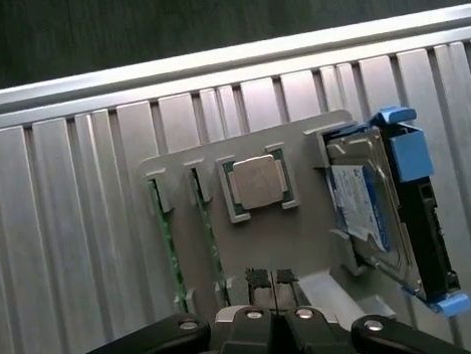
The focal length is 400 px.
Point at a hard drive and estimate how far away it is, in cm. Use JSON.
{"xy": [380, 168], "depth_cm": 23.9}
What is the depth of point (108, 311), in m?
0.356
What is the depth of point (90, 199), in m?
0.365
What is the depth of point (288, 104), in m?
0.384
